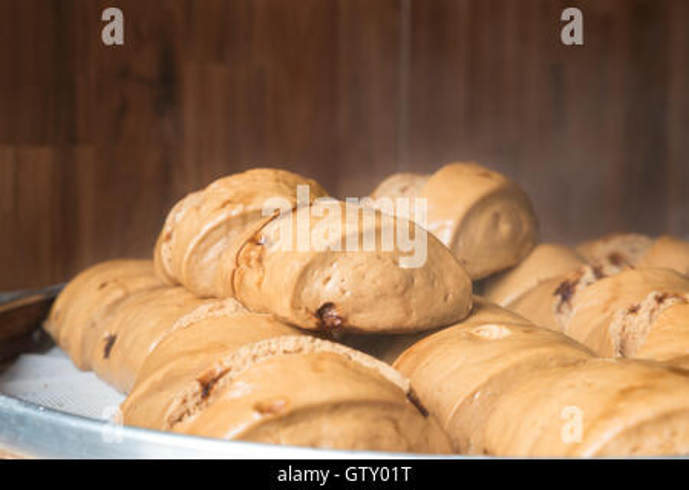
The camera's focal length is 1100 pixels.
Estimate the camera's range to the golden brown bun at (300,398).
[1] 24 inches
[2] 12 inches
[2] 12 inches
